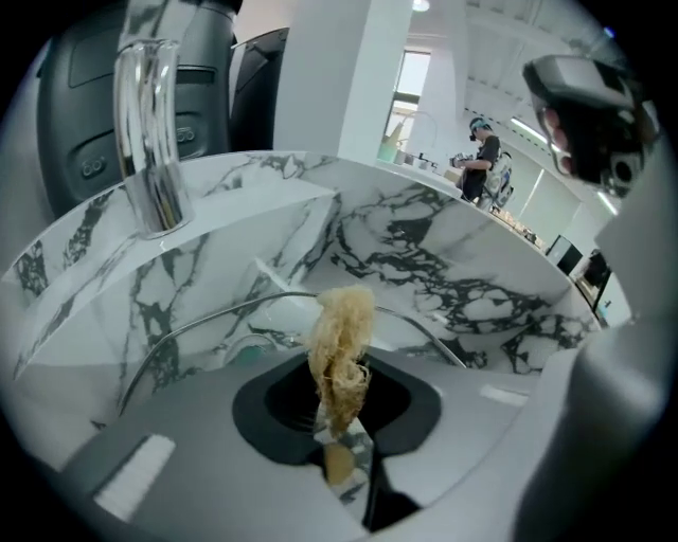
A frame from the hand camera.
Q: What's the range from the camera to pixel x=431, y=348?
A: 18.5cm
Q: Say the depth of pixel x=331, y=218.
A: 22.1cm
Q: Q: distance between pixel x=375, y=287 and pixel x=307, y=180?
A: 20.5cm
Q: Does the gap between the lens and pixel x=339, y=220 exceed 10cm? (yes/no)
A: yes
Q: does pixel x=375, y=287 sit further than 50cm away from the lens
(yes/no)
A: no
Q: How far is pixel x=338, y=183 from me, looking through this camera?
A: 20.9cm
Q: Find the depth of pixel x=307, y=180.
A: 23.5cm
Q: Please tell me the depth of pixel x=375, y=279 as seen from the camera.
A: 25.2cm
